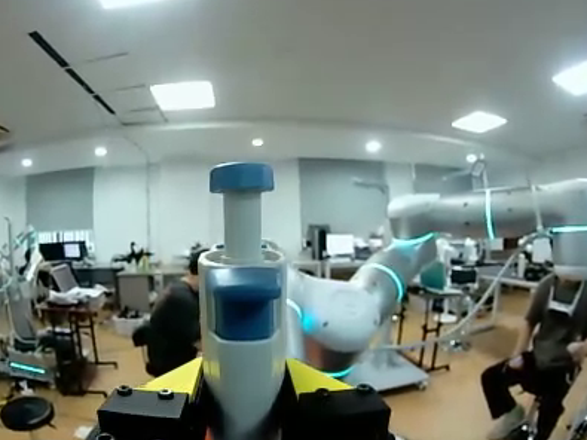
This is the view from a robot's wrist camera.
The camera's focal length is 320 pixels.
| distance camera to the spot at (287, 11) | 1.8 m |
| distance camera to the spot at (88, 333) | 2.9 m |
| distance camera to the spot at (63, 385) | 1.7 m |
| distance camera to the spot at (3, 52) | 1.3 m |
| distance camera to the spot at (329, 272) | 5.1 m |
